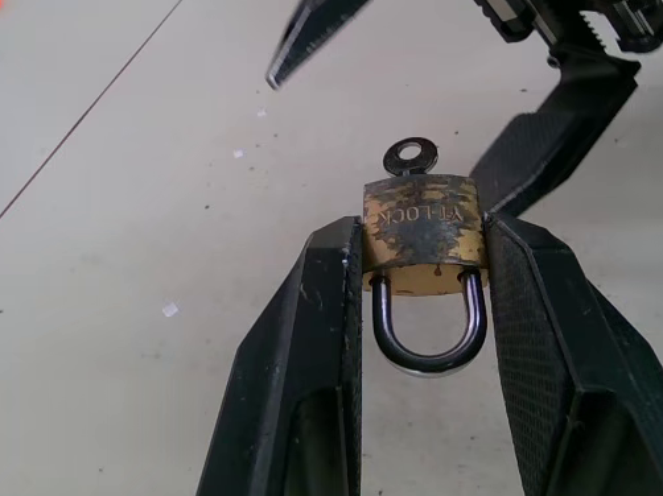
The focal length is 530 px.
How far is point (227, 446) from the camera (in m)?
0.056
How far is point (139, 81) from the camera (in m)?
0.320
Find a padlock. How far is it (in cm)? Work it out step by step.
Location: (421, 239)
Opposite edges: (425, 139), (425, 375)
Span in the image = 375 − 139 = 236 px
Physical span ≈ 4.5 cm
Depth = focal length × physical span ÷ span in the image = 530 × 4.5 ÷ 236 = 10.1 cm
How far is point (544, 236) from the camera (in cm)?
8.1
